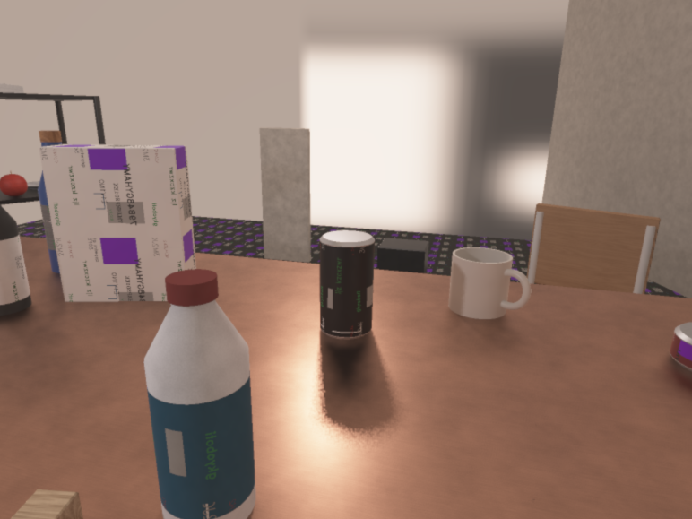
[request] How far does the camera sit from the box at x=118, y=219?
1: 1092 mm
2: 651 mm
[reply] 2: 651 mm
[request] closer one? the spot at pixel x=324, y=240 / the bottle at x=201, y=410
1: the bottle at x=201, y=410
2: the spot at pixel x=324, y=240
[reply] 1: the bottle at x=201, y=410
[request] Estimate depth: the spot at pixel x=260, y=491.
1: 343 mm
2: 680 mm
[reply] 1: 343 mm
[request] Say which is more distant from the camera: the can at x=346, y=283 or the spot at pixel x=233, y=445.
1: the can at x=346, y=283
2: the spot at pixel x=233, y=445
[reply] 1: the can at x=346, y=283
[request] The spot at pixel x=23, y=180 or the spot at pixel x=134, y=199: which one is farther away from the camera?
1: the spot at pixel x=23, y=180
2: the spot at pixel x=134, y=199
[reply] 1: the spot at pixel x=23, y=180
[request] So how far away from us is the mug at x=484, y=283 in this picture?
1: 438 mm
2: 632 mm
[reply] 2: 632 mm
